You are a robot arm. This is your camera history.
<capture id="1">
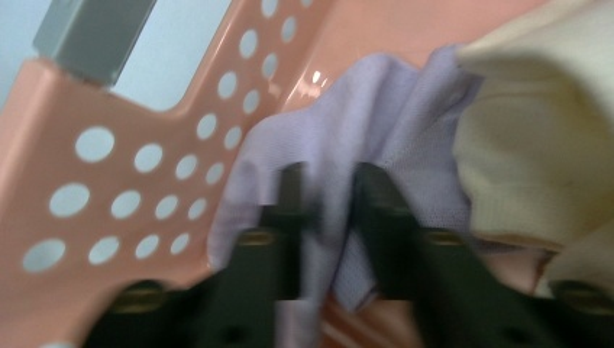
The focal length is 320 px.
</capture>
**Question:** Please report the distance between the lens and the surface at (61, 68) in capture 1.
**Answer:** Roughly 64 millimeters.

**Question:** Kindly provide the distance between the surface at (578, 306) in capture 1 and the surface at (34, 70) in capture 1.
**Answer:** 112 millimeters or so.

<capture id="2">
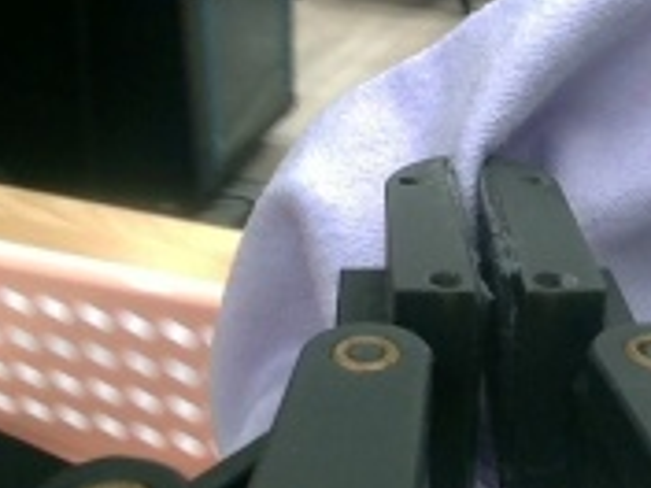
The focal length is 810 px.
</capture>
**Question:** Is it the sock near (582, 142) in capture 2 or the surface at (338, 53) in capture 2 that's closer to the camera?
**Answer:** The sock near (582, 142) in capture 2, it seems.

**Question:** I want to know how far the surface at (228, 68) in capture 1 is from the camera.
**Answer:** 102 millimeters, roughly.

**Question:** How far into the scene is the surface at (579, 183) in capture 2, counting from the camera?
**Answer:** I'd estimate 114 millimeters.

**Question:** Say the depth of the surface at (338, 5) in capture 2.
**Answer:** Estimated at 3140 millimeters.

